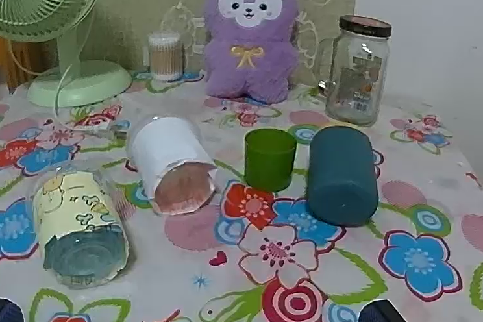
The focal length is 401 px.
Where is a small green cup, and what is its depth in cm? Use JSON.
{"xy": [269, 155], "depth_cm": 36.6}
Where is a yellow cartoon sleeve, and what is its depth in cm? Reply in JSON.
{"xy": [78, 223], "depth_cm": 25.8}
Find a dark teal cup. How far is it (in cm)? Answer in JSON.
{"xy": [341, 174], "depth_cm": 32.4}
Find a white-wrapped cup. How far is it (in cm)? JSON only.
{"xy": [171, 161], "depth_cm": 32.8}
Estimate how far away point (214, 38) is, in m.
0.552
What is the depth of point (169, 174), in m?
0.329
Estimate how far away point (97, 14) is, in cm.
64.8
